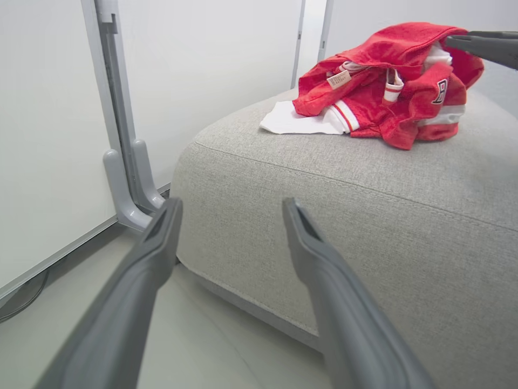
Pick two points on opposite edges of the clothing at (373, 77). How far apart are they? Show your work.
Real size ≈ 14.0 cm
Edges: (366, 137), (380, 30)
Size in the image = √((380 − 366)² + (137 − 30)²) = 108 px
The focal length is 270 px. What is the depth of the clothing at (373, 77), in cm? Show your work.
Depth = focal length × real size ÷ size in the image = 270 × 14.0 ÷ 108 = 35.0 cm
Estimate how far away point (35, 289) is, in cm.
54.3
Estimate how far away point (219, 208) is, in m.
0.36
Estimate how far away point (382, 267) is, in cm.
27.2
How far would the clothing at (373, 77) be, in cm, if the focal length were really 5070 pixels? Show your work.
Depth = focal length × real size ÷ size in the image = 5070 × 14.0 ÷ 108 = 657.2 cm
